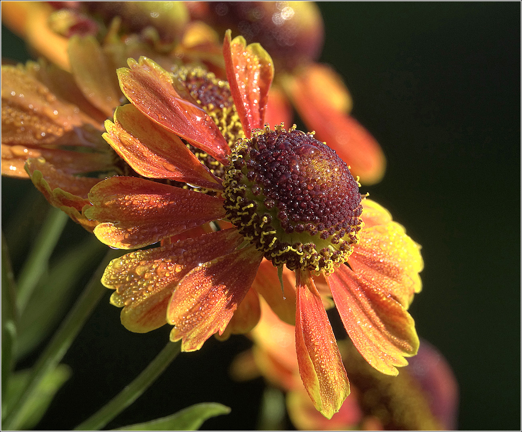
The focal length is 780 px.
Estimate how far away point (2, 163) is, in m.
0.101
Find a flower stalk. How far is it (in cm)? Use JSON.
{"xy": [61, 339], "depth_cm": 10.0}
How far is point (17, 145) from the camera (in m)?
0.105
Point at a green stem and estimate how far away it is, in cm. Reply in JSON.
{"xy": [132, 389], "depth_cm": 9.7}
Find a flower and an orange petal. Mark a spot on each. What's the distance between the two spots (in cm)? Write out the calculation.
Flower: pixel (262, 219), depth: about 9.5 cm
Orange petal: pixel (318, 349), depth: about 9.5 cm
Offset in the image plane: about 1.7 cm
Depth offset = 9.5 - 9.5 = 0.0 cm
Straight-line distance = sqrt(offset in the image plane^2 + depth offset^2) = sqrt(1.7^2 + 0.0^2) = 1.7 cm
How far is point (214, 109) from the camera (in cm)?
11.0
